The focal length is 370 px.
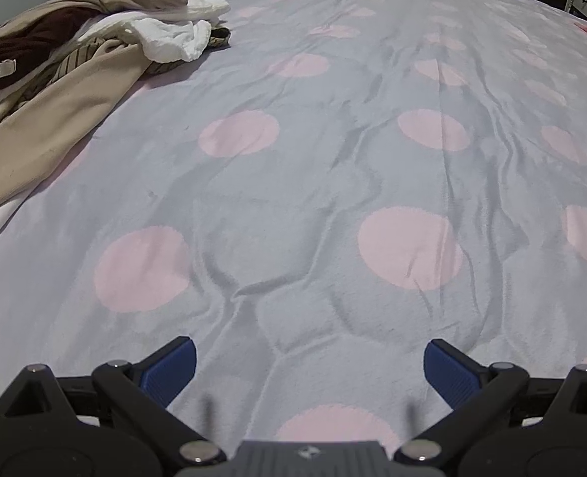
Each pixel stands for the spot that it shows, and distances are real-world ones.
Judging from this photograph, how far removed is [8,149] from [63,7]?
0.180 metres

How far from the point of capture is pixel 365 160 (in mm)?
294

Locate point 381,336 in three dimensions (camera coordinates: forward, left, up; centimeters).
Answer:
(20.1, -4.8, -5.4)

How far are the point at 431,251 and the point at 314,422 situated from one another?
132 mm

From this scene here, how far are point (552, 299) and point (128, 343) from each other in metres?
0.272

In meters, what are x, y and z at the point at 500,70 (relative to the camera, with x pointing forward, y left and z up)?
(0.447, -0.295, 0.247)

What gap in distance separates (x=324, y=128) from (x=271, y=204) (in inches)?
4.03

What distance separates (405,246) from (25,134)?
35.1 cm

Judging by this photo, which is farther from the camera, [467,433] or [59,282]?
[59,282]

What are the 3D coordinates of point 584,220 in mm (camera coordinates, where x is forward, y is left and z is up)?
(258, -253, 19)

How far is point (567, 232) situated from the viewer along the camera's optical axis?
9.78 inches

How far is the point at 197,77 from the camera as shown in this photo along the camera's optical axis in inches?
15.49

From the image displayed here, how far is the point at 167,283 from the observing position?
0.735ft

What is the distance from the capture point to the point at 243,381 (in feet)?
0.609

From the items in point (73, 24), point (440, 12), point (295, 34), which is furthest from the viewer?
point (440, 12)

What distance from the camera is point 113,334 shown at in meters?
0.201

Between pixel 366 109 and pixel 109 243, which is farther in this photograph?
pixel 366 109

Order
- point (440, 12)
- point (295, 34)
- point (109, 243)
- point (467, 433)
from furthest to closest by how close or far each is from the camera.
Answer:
point (440, 12) > point (295, 34) > point (109, 243) > point (467, 433)

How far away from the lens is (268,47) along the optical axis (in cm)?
44.9

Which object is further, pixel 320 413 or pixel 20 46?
pixel 20 46

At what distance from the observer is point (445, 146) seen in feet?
1.019

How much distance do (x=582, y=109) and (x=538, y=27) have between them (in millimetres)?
484

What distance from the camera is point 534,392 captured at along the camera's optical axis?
0.255 feet
